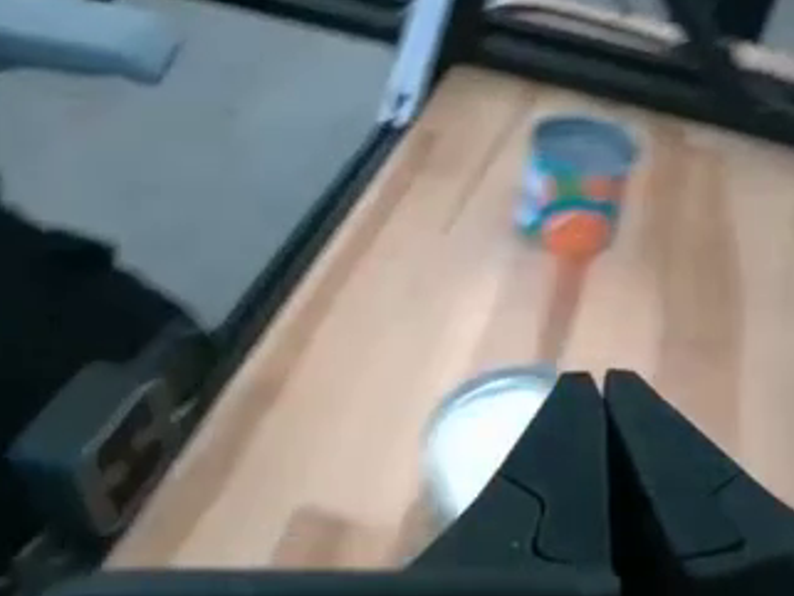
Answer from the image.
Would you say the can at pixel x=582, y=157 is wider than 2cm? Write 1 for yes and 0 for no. 1
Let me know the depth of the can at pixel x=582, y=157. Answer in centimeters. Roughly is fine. 45cm.
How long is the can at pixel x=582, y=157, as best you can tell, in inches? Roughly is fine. It's 3in long.
